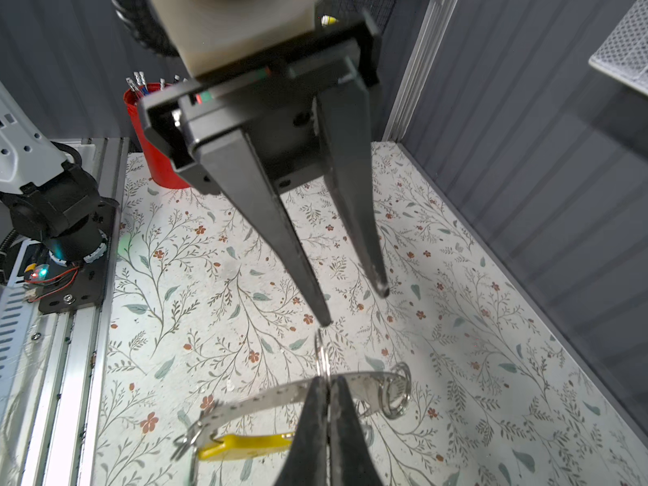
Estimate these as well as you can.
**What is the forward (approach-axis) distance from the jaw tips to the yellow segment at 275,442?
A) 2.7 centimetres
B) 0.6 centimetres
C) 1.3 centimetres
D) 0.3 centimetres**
A

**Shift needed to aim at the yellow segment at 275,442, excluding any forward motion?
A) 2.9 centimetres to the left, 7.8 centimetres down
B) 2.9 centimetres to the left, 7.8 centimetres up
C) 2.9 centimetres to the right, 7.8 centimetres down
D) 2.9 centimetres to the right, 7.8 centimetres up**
A

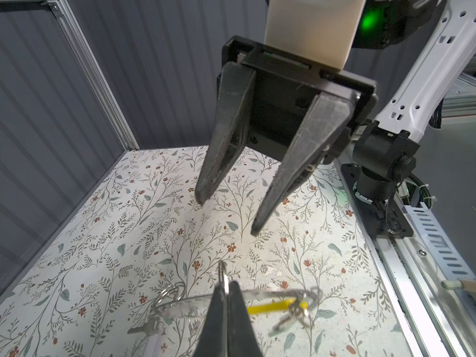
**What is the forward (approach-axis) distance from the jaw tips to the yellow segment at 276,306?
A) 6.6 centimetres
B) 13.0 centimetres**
B

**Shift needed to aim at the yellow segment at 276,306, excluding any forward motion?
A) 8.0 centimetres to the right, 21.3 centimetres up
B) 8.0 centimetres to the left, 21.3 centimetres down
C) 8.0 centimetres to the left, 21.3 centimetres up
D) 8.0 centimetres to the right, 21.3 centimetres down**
D

